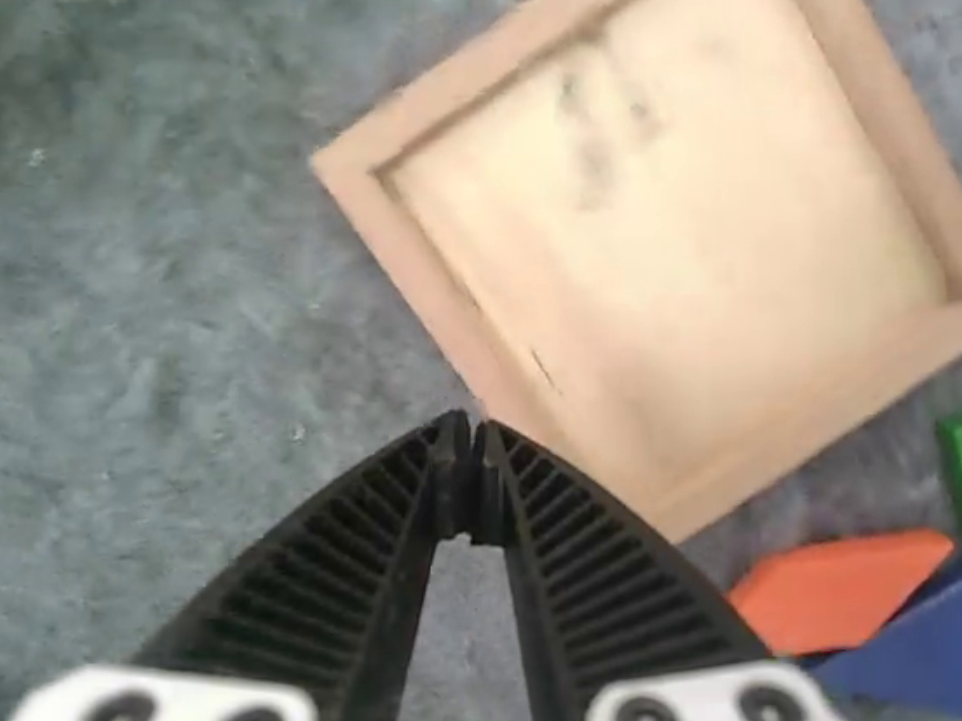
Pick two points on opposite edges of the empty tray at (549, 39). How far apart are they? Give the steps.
Actual span ≈ 12.6 cm
Opposite edges: (462, 375), (898, 67)
Span in the image = √((898 - 462)² + (375 - 67)²) = 534 px
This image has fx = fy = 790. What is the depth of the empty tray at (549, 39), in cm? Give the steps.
Distance from the camera = focal length × actual span / span in the image = 790 × 12.6 / 534 = 18.6 cm
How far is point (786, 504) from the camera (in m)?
0.208
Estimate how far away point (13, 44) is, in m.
0.177
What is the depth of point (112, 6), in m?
0.178
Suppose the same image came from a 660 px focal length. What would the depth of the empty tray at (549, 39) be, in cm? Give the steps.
Distance from the camera = focal length × actual span / span in the image = 660 × 12.6 / 534 = 15.6 cm
